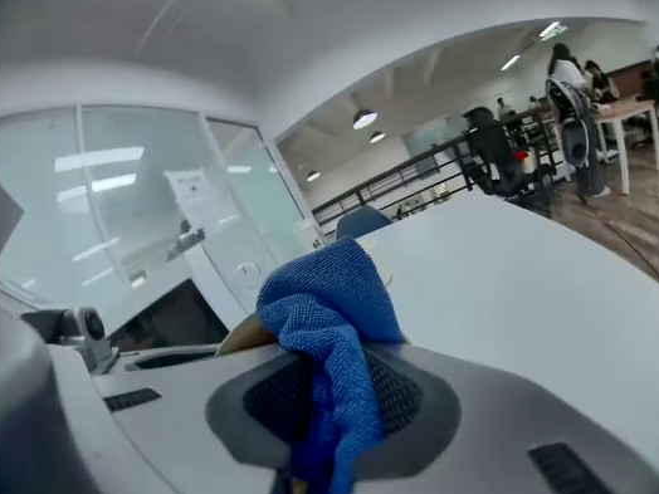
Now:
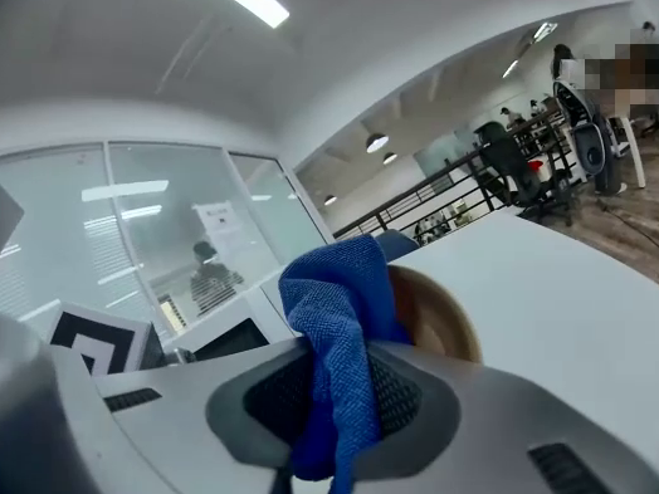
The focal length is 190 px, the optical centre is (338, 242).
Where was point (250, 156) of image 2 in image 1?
[230, 123]
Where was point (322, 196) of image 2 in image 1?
[304, 172]
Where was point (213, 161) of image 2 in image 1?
[189, 127]
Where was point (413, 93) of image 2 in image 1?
[407, 72]
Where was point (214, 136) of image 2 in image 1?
[192, 101]
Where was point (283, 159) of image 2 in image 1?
[264, 128]
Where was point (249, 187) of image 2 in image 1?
[226, 158]
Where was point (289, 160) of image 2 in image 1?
[271, 129]
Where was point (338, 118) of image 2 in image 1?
[325, 90]
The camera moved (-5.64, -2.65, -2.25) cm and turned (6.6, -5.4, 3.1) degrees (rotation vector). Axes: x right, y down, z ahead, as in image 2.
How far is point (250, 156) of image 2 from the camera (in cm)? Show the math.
Same point in image 1: (230, 123)
Lens distortion: too large to triangulate
Depth by eye ≈ 191.6 cm
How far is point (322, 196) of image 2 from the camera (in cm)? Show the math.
Same point in image 1: (304, 172)
Lens distortion: small
Corrected for the turn = (304, 172) rotated by (-6.6, 5.4, -3.1) degrees = (320, 198)
Disparity in x = 320 - 322 = -2 px, too small to triangulate
Depth by eye ≈ 450.8 cm
